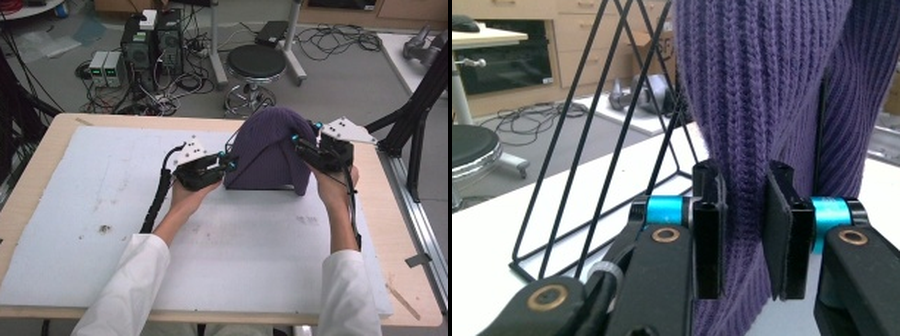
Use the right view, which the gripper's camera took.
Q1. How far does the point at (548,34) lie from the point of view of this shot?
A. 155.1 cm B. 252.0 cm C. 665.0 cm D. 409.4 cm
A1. B

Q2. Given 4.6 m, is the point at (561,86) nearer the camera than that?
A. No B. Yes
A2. B

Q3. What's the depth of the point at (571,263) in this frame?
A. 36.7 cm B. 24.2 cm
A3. B

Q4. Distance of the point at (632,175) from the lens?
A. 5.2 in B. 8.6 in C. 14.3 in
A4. C

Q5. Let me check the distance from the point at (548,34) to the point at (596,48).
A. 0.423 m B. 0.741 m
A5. A

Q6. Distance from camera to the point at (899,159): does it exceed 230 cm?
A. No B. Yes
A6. A

